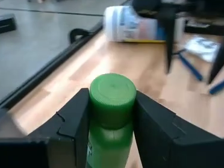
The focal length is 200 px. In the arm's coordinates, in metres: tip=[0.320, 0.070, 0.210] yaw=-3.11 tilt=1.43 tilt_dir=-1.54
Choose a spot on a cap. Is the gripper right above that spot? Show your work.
Cap: pixel (111, 96)
Spot straight below the gripper: (110, 97)
Offset right in the picture ~ 0.000 m
Offset up in the picture ~ -0.015 m
Picture right, in the arm's axes = (cos(yaw), sin(yaw)) = (cos(-3.11), sin(-3.11)) = (-1.000, -0.032)
Picture up, in the arm's axes = (-sin(yaw), cos(yaw)) = (0.032, -1.000)
Move = offset right * picture right + offset up * picture up = 0.000 * (-1.000, -0.032) + (-0.015) * (0.032, -1.000) = (0.000, 0.015) m
Target = tip + move = (0.320, 0.070) + (0.000, 0.015) = (0.320, 0.085) m
Distance to move = sqrt(0.000**2 + 0.015**2) = 0.015 m
Lined up (within 0.02 m)? 0.015 < 0.02, so yes
